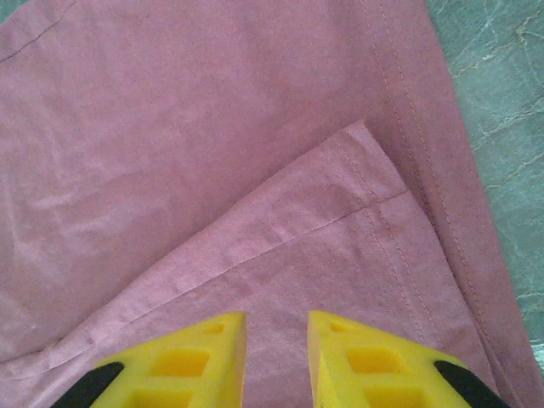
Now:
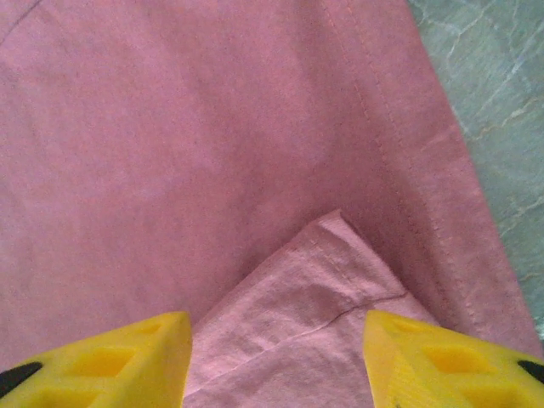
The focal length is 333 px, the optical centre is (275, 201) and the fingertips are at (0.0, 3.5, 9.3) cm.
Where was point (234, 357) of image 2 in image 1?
[257, 244]
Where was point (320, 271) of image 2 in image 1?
[340, 171]
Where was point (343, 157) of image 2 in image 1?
[355, 85]
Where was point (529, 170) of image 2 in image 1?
[494, 102]
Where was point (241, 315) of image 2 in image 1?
[270, 205]
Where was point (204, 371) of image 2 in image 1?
[230, 255]
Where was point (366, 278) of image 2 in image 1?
[376, 179]
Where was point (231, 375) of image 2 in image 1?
[250, 264]
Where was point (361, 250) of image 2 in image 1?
[376, 154]
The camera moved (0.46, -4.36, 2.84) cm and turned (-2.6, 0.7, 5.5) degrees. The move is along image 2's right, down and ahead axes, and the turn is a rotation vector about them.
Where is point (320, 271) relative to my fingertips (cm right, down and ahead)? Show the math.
Same point in image 1: (340, 171)
Lens distortion: small
Corrected for the turn = (340, 171) rotated by (2.6, -0.7, -5.5) degrees = (332, 150)
Parallax in y = 150 - 271 = -121 px
Pixels from centre = 150 - 201 = -51 px
Depth = (focal length * move down - pixels from centre * move ahead) / parallax = (333 * (-4.36) - (-51) * 2.84) / (-121) = (-1451.88 - (-144.84)) / (-121) = -1307.04 / (-121) = 10.8 cm
Right of the camera = (x - centre x) * depth / focal length = (320 - 275) * 10.8 / 333 = 1.5 cm
Down from the camera = (y - centre y) * depth / focal length = (271 - 201) * 10.8 / 333 = 2.3 cm
Offset = (right, down, depth) - fingertips = (1.5, 2.3, 10.8) - (0.0, 3.5, 9.3) = (1.5, -1.2, 1.5) cm
Would the fingertips close on that exact spot? no
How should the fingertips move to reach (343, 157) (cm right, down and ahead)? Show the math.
Same point in image 1: (355, 85)
Lens distortion: small
Corrected for the turn = (355, 85) rotated by (2.6, -0.7, -5.5) degrees = (340, 61)
Parallax in y = 61 - 157 = -96 px
Pixels from centre = 61 - 201 = -140 px
Depth = (focal length * move down - pixels from centre * move ahead) / parallax = (333 * (-4.36) - (-140) * 2.84) / (-96) = (-1451.88 - (-397.6)) / (-96) = -1054.28 / (-96) = 11.0 cm
Right of the camera = (x - centre x) * depth / focal length = (343 - 275) * 11.0 / 333 = 2.2 cm
Down from the camera = (y - centre y) * depth / focal length = (157 - 201) * 11.0 / 333 = -1.5 cm
Offset = (right, down, depth) - fingertips = (2.2, -1.5, 11.0) - (0.0, 3.5, 9.3) = (2.2, -5.0, 1.7) cm
Would the fingertips close on that exact spot? no
